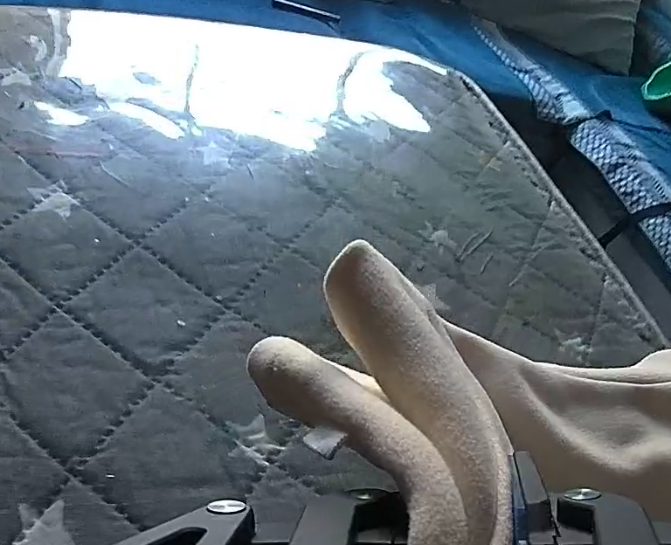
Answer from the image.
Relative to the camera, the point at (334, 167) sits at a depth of 39.4 cm.
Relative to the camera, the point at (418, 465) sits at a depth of 11.6 cm.
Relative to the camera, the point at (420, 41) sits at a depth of 152.6 cm.
